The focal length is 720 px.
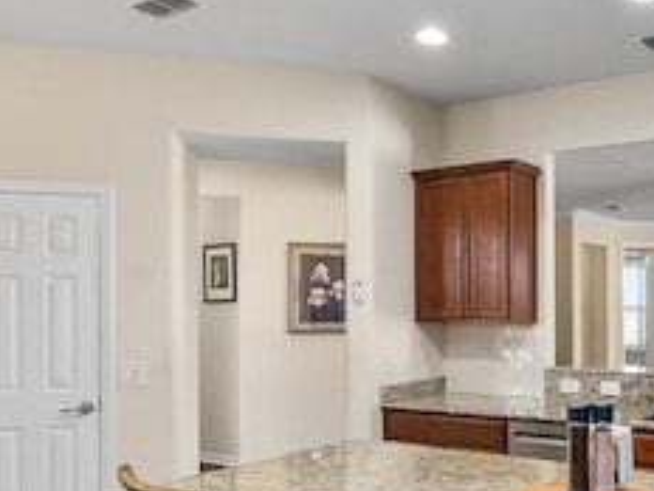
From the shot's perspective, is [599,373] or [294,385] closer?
[599,373]

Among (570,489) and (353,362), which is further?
(353,362)

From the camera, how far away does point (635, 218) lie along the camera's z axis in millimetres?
8070

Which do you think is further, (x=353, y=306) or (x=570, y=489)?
(x=353, y=306)

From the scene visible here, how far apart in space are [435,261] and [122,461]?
2011 mm

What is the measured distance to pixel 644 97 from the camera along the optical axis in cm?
384

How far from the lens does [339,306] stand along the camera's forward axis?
20.2ft

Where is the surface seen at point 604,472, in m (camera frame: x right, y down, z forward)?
(0.71, 0.59, 1.71)

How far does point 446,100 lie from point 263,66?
1.12 metres

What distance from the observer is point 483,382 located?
455 cm

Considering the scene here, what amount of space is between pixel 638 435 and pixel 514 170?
5.84ft

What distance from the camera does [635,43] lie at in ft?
11.3

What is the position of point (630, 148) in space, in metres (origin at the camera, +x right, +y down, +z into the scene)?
(1.81, -0.60, 4.08)

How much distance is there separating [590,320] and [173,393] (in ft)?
17.9

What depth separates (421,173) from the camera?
15.1ft

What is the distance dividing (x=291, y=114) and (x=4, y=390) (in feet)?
6.76

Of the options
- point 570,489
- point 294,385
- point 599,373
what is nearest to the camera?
point 570,489

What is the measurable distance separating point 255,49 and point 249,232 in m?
2.24

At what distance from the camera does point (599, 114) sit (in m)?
4.05

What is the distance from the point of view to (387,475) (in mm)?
2334

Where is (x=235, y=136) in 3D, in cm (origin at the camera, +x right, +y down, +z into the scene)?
(-42, -58, 446)

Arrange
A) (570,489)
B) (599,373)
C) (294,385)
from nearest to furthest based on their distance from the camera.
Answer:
1. (570,489)
2. (599,373)
3. (294,385)

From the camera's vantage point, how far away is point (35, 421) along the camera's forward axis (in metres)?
4.32
